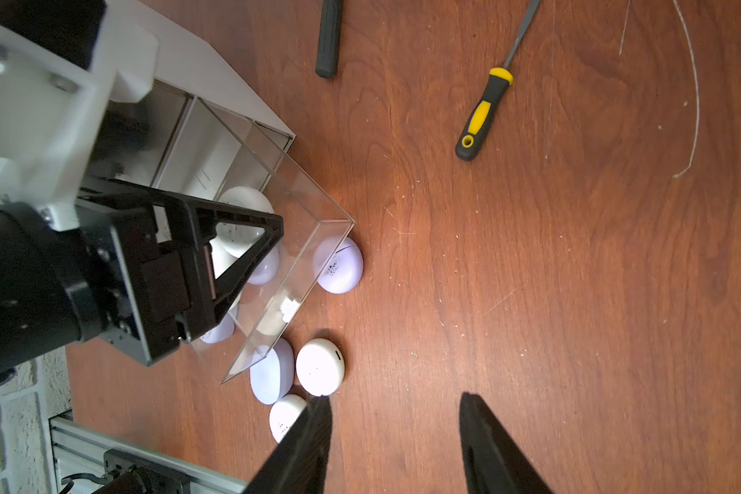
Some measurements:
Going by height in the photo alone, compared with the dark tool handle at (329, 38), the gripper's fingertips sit lower.
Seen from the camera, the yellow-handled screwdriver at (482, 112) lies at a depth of 0.203 m.
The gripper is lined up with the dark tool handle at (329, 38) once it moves 0.063 m to the left and 0.130 m up.
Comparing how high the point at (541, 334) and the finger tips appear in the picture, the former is higher.
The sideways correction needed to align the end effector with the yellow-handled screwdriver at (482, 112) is 0.057 m to the right.
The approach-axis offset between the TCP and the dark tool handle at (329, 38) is 0.241 m.
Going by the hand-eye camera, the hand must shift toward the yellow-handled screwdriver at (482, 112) up.
